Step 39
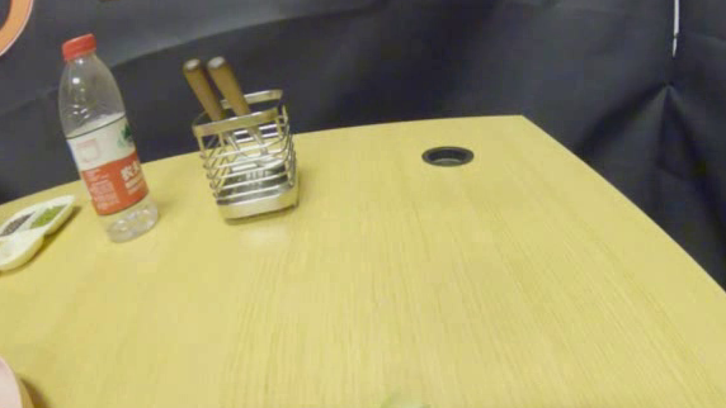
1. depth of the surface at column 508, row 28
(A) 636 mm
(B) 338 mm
A
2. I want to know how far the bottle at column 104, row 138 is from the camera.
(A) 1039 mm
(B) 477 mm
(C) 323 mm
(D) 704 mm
C
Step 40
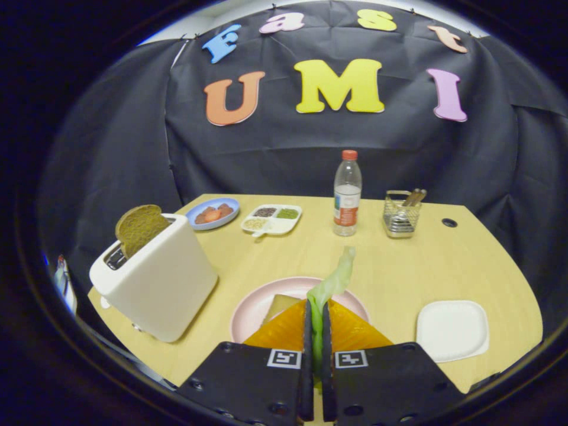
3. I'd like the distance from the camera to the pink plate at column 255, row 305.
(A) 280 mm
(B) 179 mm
A
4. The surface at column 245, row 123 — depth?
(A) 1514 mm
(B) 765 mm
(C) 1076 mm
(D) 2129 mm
B
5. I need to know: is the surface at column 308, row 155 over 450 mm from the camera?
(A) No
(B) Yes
B
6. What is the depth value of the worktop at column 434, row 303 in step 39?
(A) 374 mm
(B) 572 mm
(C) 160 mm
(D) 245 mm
D
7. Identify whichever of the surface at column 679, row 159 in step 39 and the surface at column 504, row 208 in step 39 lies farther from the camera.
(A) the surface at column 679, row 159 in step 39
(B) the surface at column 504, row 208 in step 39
A
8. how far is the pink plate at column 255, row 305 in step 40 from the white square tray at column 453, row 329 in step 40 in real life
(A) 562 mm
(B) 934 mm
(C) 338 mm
C
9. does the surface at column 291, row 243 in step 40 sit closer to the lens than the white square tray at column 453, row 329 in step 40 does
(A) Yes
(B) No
B
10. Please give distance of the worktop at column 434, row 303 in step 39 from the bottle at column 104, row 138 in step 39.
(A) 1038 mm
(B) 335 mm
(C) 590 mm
B
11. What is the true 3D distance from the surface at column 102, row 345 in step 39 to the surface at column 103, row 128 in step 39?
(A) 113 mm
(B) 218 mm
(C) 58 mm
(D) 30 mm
B
